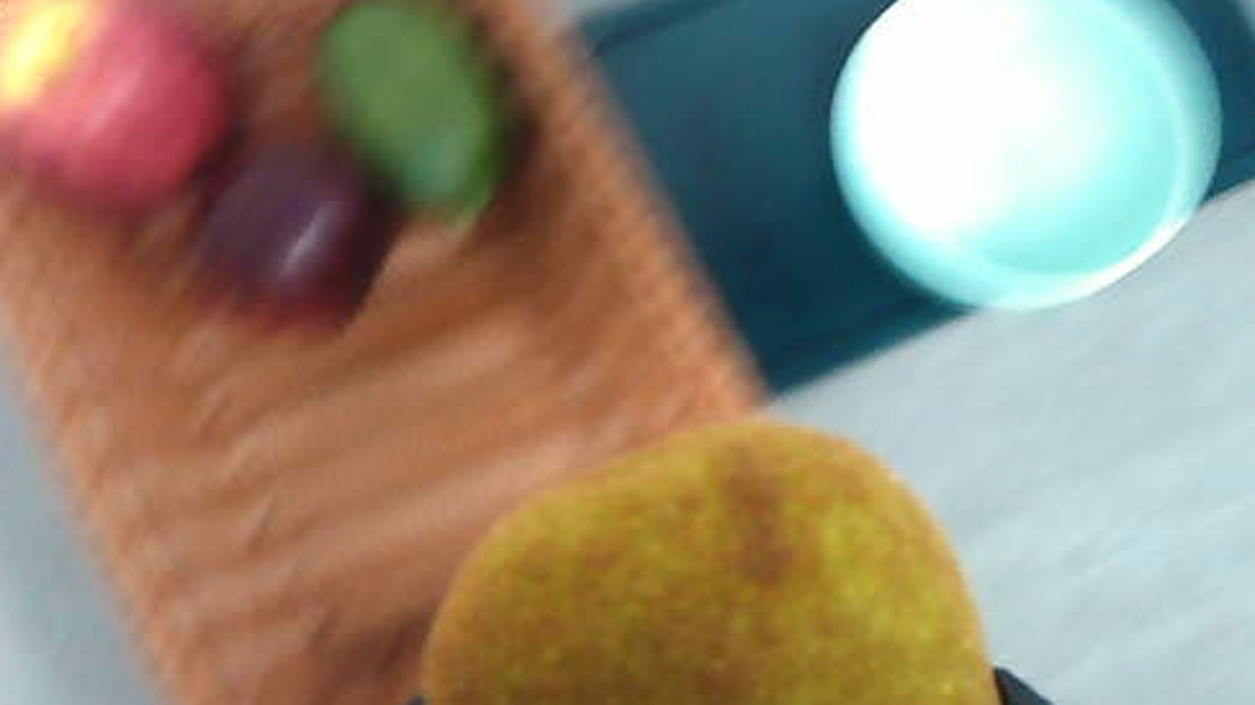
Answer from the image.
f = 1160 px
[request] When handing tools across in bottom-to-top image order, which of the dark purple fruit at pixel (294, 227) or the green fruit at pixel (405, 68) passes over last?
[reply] the green fruit
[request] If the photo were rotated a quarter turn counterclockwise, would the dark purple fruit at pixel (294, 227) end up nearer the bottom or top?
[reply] bottom
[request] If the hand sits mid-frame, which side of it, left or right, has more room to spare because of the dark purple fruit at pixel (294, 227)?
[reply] right
